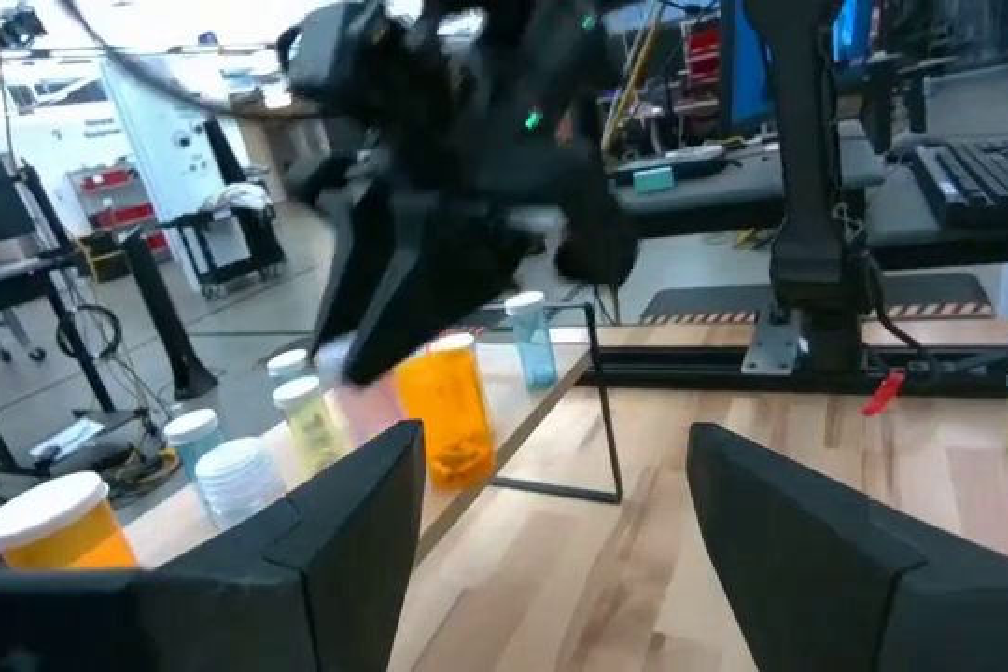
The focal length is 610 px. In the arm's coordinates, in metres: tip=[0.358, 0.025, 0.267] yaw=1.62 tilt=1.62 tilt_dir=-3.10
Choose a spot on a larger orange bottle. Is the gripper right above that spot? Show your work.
Larger orange bottle: pixel (437, 376)
Going straight down, the gripper lands: below the image
Offset right in the image ≈ -0.054 m
Offset up in the image ≈ 0.197 m
Image right, in the arm's axes = (cos(yaw), sin(yaw)) = (cos(1.62), sin(1.62)) = (-0.049, 0.999)
Image up, in the arm's axes = (-sin(yaw), cos(yaw)) = (-0.999, -0.049)
Move = offset right * image right + offset up * image up = -0.054 * (-0.049, 0.999) + 0.197 * (-0.999, -0.049) = (-0.194, -0.064) m
New position = tip + move = (0.358, 0.025) + (-0.194, -0.064) = (0.164, -0.039) m
Distance to move = sqrt((-0.194)^2 + (-0.064)^2) = 0.204 m
Lined up (within 0.02 m)? 0.204 >= 0.02, so no
